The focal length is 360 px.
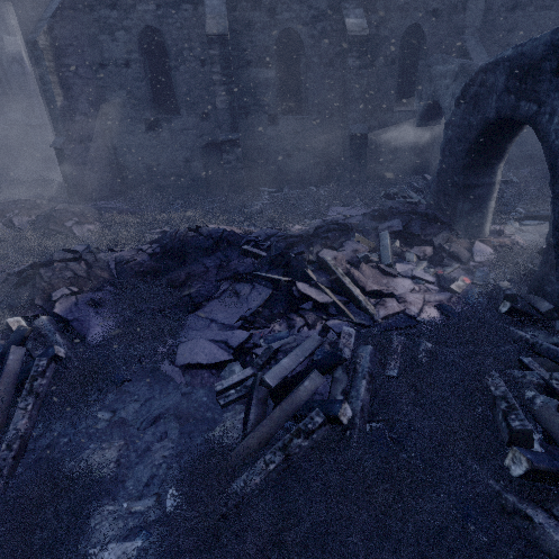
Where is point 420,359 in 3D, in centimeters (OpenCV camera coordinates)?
(179, 101, 446)

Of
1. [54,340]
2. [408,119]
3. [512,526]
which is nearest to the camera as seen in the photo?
[512,526]

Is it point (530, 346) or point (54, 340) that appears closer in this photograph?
point (530, 346)

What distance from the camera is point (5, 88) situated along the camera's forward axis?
19.3 m

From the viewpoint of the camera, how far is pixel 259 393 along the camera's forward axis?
445 cm

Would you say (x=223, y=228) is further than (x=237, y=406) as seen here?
Yes

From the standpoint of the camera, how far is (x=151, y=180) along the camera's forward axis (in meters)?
13.4

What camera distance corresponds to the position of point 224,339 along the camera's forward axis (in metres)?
5.47

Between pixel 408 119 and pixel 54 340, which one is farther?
pixel 408 119

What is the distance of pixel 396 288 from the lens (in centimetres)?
660

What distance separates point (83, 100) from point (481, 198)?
12080 millimetres

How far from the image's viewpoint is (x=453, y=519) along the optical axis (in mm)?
3131

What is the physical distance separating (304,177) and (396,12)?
241 inches

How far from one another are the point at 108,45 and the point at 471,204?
1173cm

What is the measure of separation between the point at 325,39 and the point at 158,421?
12467mm

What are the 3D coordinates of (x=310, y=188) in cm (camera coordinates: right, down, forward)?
(121, -340, 1324)

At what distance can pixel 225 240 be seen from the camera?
25.9 feet

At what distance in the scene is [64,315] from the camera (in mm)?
5891

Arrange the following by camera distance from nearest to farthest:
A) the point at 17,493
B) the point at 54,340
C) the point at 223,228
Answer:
1. the point at 17,493
2. the point at 54,340
3. the point at 223,228

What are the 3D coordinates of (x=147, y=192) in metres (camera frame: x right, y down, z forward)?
(-4.61, -3.08, 13.02)

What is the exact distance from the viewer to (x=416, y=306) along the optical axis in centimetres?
588

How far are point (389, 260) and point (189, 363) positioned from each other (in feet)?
14.1

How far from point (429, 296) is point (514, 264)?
200cm
